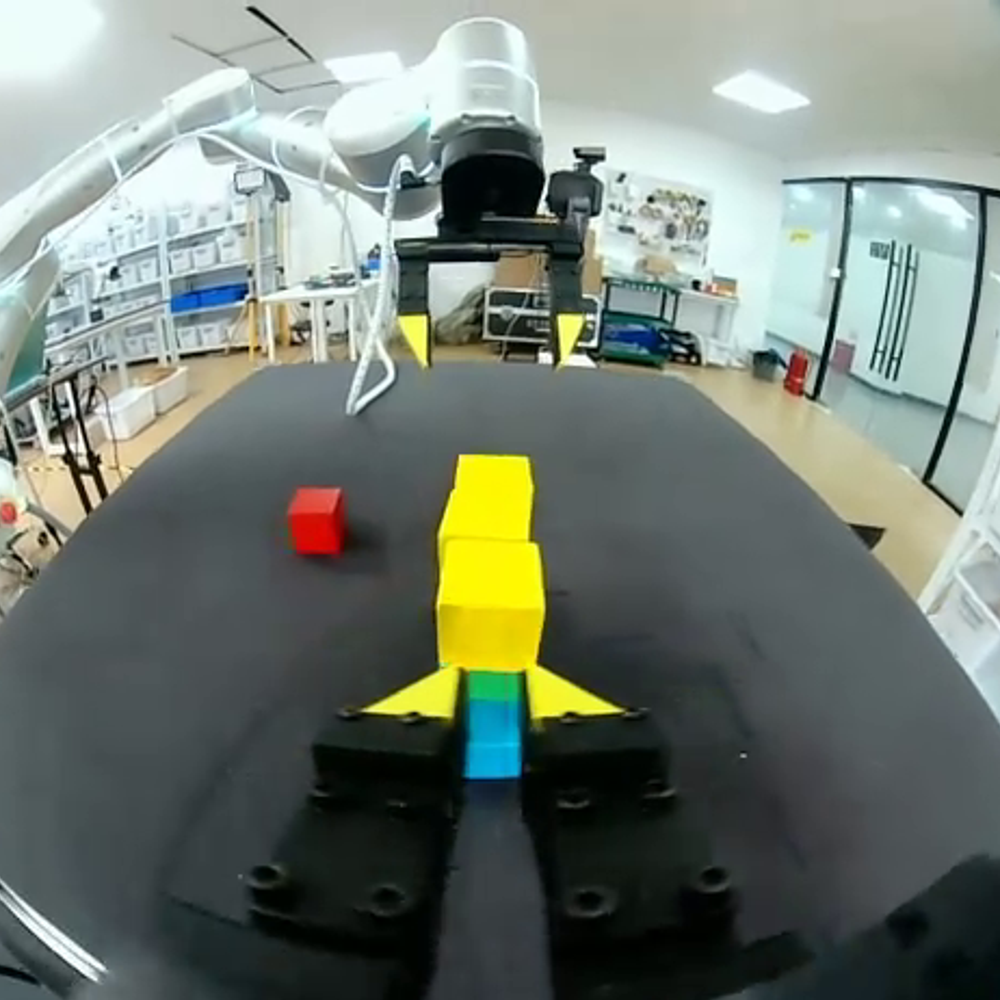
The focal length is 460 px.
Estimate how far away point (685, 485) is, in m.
0.376
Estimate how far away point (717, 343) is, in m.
4.279
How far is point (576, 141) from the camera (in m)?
3.349
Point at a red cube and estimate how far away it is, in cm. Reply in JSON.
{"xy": [319, 507], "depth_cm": 26.3}
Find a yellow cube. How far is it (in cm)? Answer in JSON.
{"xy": [492, 579], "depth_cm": 12.5}
